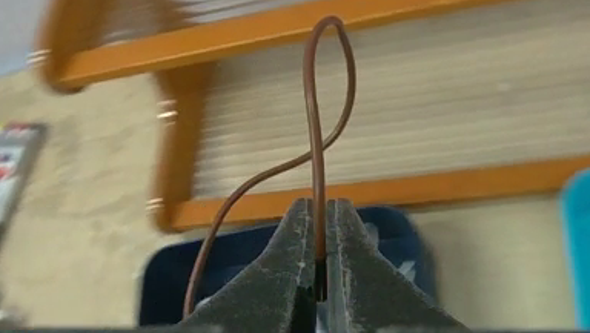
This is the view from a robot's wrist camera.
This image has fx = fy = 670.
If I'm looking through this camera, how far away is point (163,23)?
approx. 493 millimetres
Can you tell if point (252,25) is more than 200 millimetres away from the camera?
yes
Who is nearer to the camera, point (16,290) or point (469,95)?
point (469,95)
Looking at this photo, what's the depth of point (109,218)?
approx. 553 millimetres
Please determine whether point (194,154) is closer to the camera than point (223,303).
no
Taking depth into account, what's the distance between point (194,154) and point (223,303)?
approx. 447 millimetres
